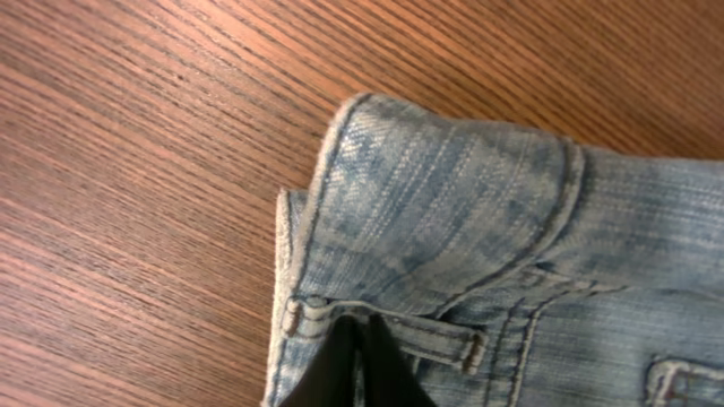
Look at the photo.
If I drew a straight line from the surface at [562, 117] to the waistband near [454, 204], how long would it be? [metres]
Roughly 0.050 meters.

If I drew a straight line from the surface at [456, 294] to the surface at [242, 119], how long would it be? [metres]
Roughly 0.078 meters.

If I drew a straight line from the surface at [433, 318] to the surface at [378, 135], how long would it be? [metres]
Roughly 0.056 meters.

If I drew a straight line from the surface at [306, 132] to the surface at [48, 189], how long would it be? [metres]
Roughly 0.074 meters.

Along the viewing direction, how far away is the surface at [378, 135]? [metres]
Approximately 0.089 meters.

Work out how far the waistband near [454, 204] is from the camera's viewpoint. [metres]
0.093 meters, roughly.

